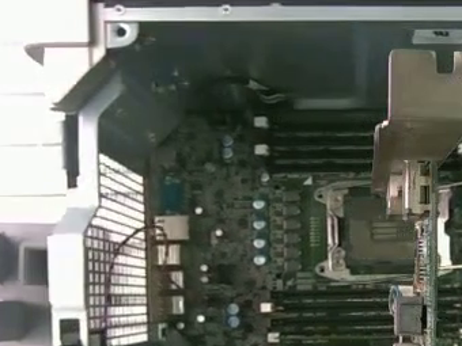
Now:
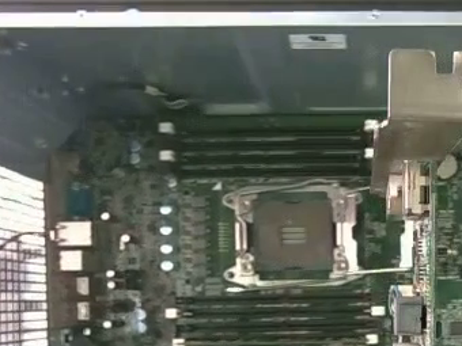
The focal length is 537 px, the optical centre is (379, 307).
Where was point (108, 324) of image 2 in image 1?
[201, 319]
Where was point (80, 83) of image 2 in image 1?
[186, 77]
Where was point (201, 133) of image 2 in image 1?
[293, 128]
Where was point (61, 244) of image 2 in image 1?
[159, 239]
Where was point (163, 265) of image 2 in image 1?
[256, 259]
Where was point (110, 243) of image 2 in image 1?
[201, 237]
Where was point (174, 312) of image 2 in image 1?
[269, 307]
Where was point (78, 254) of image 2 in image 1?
[174, 248]
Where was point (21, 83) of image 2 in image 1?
[144, 77]
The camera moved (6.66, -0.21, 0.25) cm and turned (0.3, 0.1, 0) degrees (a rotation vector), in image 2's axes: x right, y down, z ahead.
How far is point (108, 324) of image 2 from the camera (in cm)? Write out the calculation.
Match in image 1: (201, 319)
Lens distortion: small
Without the rotation = (201, 319) rotated by (-0.3, -0.1, 0) degrees = (200, 322)
Shift in x = 200 − 108 = 92 px
Pixels from centre = 200 − 379 = -179 px
Depth = (focal length × move right − pixels from centre × move ahead) / shift = (537 × 6.66 − (-179) × 0.25) / 92 = (3576.42 − (-44.75)) / 92 = 3621.17 / 92 = 39.4 cm
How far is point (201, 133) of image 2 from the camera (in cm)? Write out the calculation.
Match in image 1: (293, 128)
Lens distortion: small
Without the rotation = (293, 128) rotated by (-0.3, -0.1, 0) degrees = (292, 131)
Shift in x = 292 − 201 = 91 px
Pixels from centre = 292 − 379 = -87 px
Depth = (focal length × move right − pixels from centre × move ahead) / shift = (537 × 6.66 − (-87) × 0.25) / 91 = (3576.42 − (-21.75)) / 91 = 3598.17 / 91 = 39.5 cm
